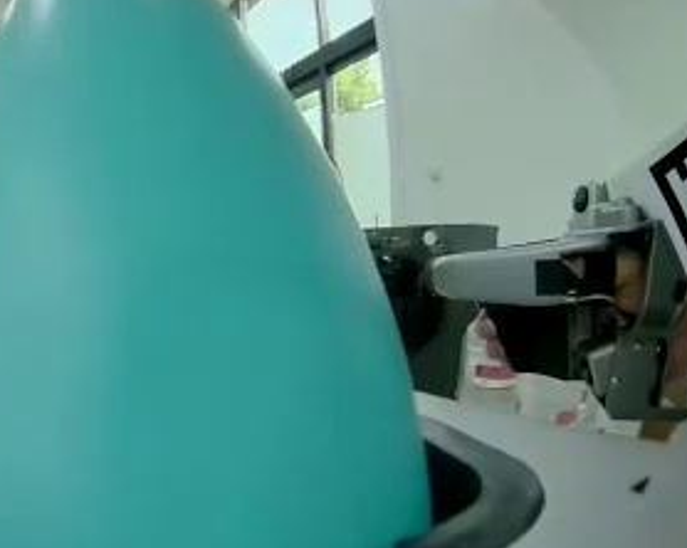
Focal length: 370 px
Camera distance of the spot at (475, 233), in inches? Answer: Approximately 77.1 in.
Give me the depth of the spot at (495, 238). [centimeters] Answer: About 212.8 cm from the camera.
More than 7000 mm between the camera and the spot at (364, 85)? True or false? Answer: False.
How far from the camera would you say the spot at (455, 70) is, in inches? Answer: I'd say 97.4 in.
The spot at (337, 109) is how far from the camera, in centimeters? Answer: It's 375.1 cm away.
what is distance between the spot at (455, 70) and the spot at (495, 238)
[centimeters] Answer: It's about 119.7 cm.
